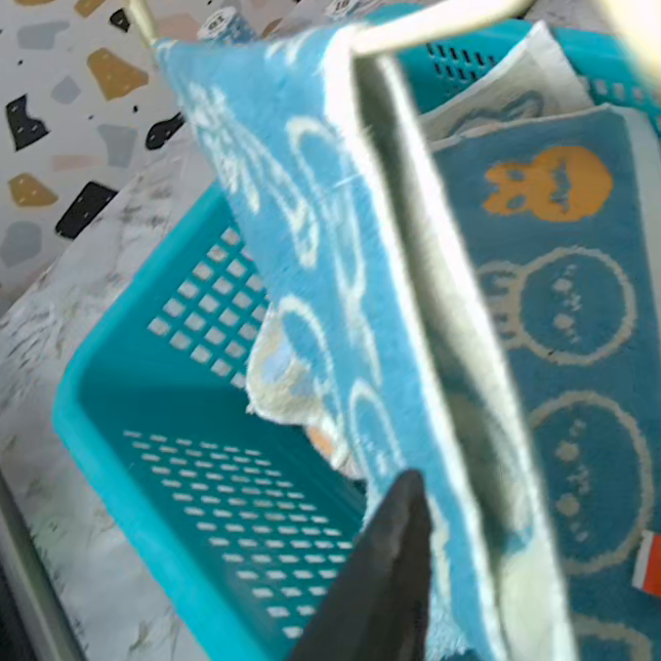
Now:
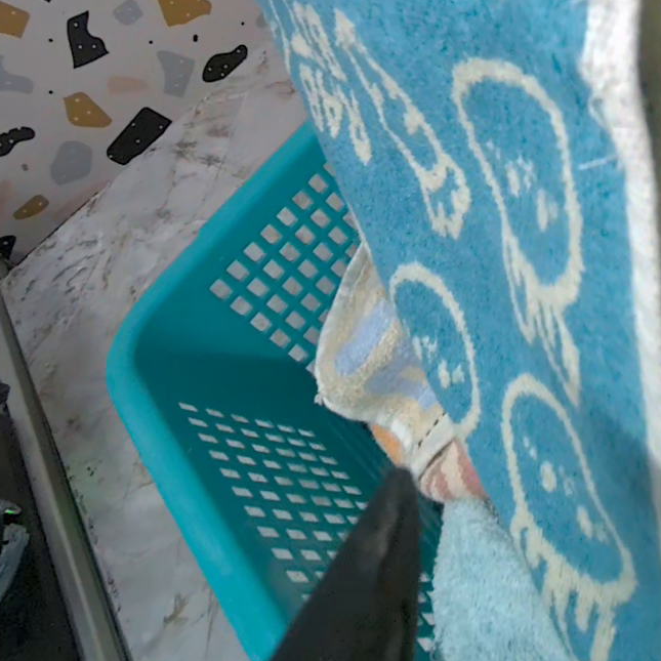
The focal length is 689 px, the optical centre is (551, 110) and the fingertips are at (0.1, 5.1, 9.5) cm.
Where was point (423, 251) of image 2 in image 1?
[295, 284]
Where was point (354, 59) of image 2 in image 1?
[232, 125]
